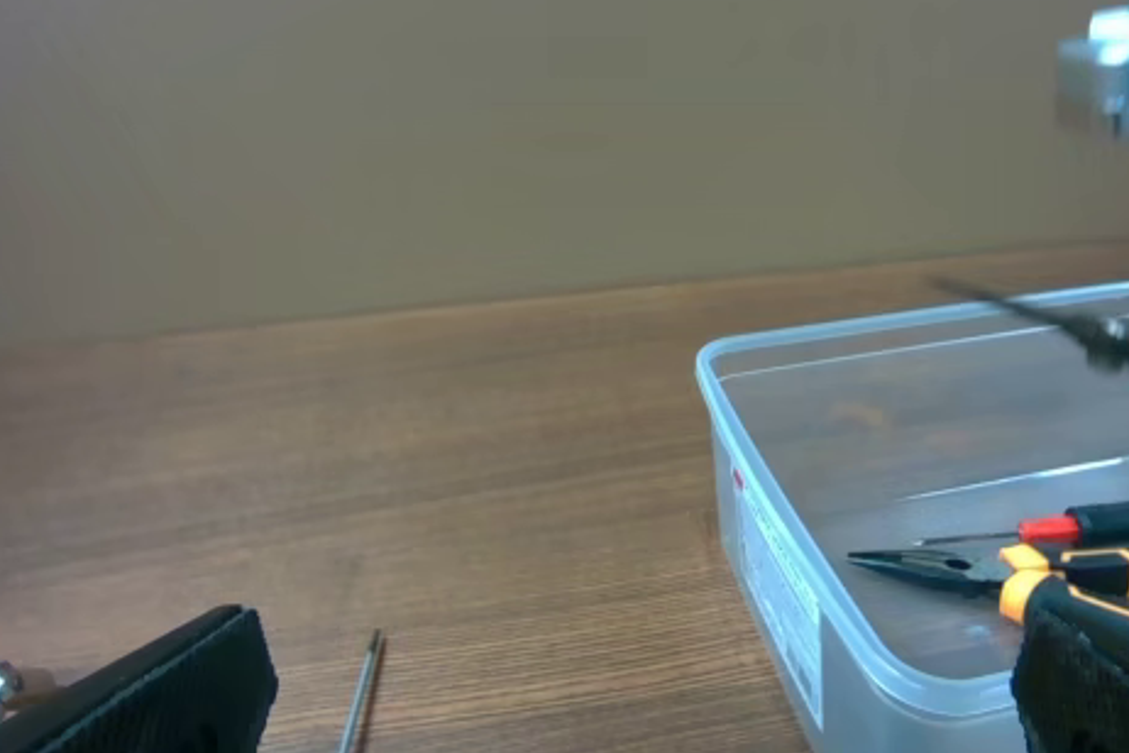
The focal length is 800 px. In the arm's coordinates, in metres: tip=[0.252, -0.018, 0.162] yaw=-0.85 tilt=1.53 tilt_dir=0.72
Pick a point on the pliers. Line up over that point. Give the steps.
Pliers: pixel (1030, 573)
Going straight down, the gripper lands: below the image
Gap right in the image: about 0.146 m
Gap up in the image: about 0.168 m
Image right, in the arm's axes = (cos(yaw), sin(yaw)) = (cos(-0.85), sin(-0.85)) = (0.660, -0.751)
Image up, in the arm's axes = (-sin(yaw), cos(yaw)) = (0.751, 0.660)
Move = gap right * image right + gap up * image up = 0.146 * (0.660, -0.751) + 0.168 * (0.751, 0.660) = (0.223, 0.001) m
New position = tip + move = (0.252, -0.018) + (0.223, 0.001) = (0.475, -0.017) m
Distance to move = sqrt(0.223^2 + 0.001^2) = 0.223 m
Lined up before the move (within 0.02 m)? 0.223 >= 0.02, so no
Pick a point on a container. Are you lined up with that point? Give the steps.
Container: pixel (917, 424)
Going straight down, the gripper lands: below the image
Gap right in the image: about 0.121 m
Gap up in the image: about 0.244 m
Image right, in the arm's axes = (cos(yaw), sin(yaw)) = (cos(-0.85), sin(-0.85)) = (0.660, -0.751)
Image up, in the arm's axes = (-sin(yaw), cos(yaw)) = (0.751, 0.660)
Move = gap right * image right + gap up * image up = 0.121 * (0.660, -0.751) + 0.244 * (0.751, 0.660) = (0.263, 0.070) m
New position = tip + move = (0.252, -0.018) + (0.263, 0.070) = (0.515, 0.052) m
Distance to move = sqrt(0.263^2 + 0.070^2) = 0.272 m
Lined up (within 0.02 m)? 0.272 >= 0.02, so no
